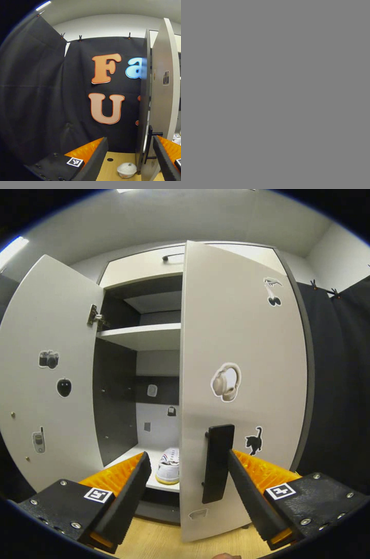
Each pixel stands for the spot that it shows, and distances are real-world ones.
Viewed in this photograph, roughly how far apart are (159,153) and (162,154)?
0.037ft

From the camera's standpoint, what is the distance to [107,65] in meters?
0.818

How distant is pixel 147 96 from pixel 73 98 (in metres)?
0.688

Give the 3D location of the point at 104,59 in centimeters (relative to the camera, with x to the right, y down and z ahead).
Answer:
(11.1, -32.0, 83.9)

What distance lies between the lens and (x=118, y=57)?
79.4cm

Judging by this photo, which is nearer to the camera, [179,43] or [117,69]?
[179,43]

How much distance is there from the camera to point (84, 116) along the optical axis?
35.58 inches

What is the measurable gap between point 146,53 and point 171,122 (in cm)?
38.5

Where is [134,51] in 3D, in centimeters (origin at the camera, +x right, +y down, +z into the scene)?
(37.4, -42.6, 76.5)

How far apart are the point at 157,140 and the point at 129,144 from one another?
32.71 inches

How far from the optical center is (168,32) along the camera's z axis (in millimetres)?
120

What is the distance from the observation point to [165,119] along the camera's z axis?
14.3cm

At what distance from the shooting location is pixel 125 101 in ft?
2.389

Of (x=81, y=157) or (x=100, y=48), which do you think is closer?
(x=81, y=157)

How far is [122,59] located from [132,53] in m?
0.118

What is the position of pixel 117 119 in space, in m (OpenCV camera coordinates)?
(0.221, 0.284, 0.762)

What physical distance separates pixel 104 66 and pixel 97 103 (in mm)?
371

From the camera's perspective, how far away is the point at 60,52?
83.8cm

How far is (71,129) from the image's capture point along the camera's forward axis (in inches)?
34.03

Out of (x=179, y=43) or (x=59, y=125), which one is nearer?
(x=179, y=43)

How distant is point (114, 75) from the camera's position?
2.573 feet

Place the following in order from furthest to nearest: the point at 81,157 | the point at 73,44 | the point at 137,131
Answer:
the point at 73,44
the point at 137,131
the point at 81,157

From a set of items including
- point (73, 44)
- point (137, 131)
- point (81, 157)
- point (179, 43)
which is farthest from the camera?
point (73, 44)
